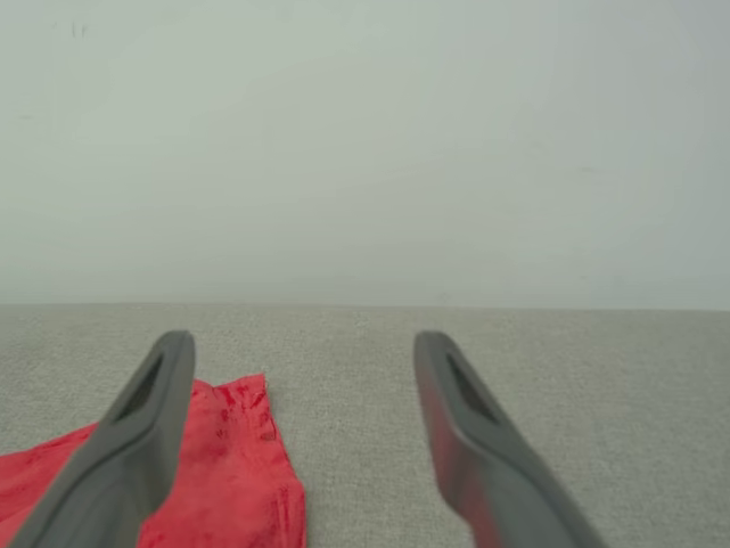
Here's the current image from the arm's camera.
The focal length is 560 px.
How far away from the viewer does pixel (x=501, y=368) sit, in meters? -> That's 0.41 m.
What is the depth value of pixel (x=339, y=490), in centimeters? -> 30 cm or so.
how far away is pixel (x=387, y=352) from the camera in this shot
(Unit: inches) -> Looks like 17 in.
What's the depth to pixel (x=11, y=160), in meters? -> Its depth is about 0.67 m.
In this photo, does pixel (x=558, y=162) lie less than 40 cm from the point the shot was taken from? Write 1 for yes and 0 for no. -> 0
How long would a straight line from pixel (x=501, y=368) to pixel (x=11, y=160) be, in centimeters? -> About 65 cm.
